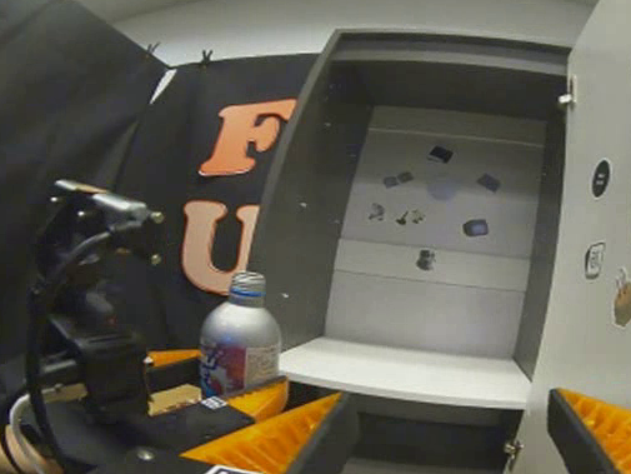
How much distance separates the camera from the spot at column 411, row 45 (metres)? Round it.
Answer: 0.52m
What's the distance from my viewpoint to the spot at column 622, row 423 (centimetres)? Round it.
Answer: 8cm
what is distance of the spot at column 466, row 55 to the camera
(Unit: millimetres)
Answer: 488mm
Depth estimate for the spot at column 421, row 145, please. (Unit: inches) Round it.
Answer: 30in
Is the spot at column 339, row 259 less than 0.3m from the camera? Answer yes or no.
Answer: no
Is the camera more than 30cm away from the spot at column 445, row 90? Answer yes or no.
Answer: yes
